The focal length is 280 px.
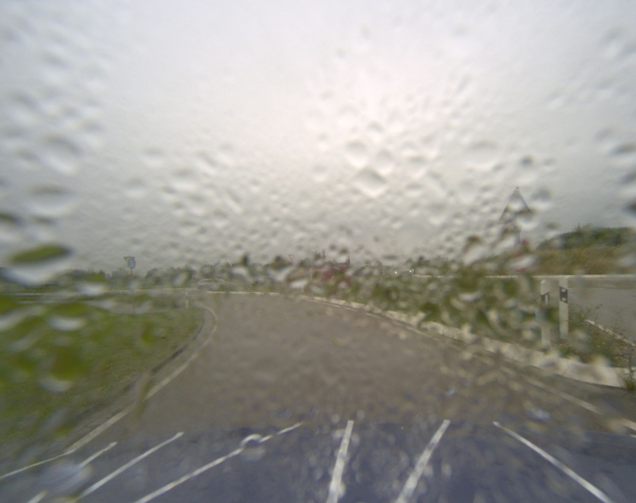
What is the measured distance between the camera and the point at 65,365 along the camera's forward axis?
271 inches

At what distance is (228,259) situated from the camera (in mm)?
54172

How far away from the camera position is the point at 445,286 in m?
12.0

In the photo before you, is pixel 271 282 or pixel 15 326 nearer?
pixel 15 326

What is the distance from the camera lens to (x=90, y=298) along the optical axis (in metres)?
32.0

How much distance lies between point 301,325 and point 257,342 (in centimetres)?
216

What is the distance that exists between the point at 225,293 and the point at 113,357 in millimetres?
24270

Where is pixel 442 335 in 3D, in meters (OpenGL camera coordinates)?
(2.92, -1.94, -6.14)

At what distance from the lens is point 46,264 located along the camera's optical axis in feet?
12.8

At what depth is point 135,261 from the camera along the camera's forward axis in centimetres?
1625

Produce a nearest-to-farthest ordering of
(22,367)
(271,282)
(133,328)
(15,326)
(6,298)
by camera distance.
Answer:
(6,298)
(22,367)
(133,328)
(15,326)
(271,282)

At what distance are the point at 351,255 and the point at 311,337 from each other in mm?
30322

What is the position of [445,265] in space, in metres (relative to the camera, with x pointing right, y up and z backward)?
(14.54, -1.55, -30.66)

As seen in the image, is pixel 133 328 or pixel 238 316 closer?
pixel 133 328

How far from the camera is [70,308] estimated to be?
23.9m

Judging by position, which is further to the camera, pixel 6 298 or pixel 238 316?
pixel 238 316

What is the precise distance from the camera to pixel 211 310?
1693 cm

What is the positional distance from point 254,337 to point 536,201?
25.8ft

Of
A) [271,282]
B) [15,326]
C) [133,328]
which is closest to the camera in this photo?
[133,328]

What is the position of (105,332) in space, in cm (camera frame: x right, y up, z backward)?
(-752, -297, -1100)

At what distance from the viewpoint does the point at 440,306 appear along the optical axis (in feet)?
21.5

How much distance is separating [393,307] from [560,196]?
18.6 ft

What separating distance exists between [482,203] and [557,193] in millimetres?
1370
